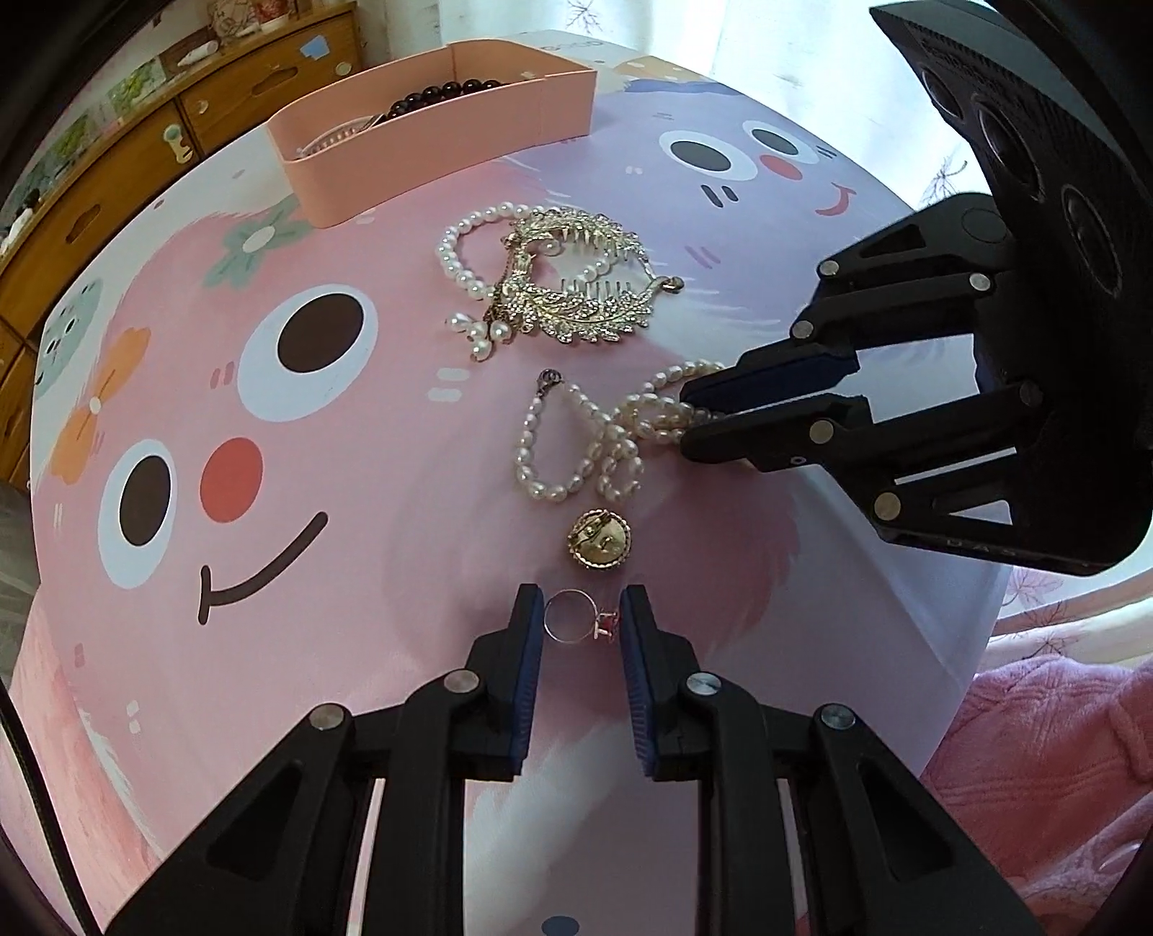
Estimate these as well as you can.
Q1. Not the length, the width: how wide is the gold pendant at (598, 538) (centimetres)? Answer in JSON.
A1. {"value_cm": 1.9}

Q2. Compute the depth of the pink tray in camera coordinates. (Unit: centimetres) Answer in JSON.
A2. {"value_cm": 15.6}

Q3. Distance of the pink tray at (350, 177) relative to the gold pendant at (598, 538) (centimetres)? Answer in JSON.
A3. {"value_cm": 20.4}

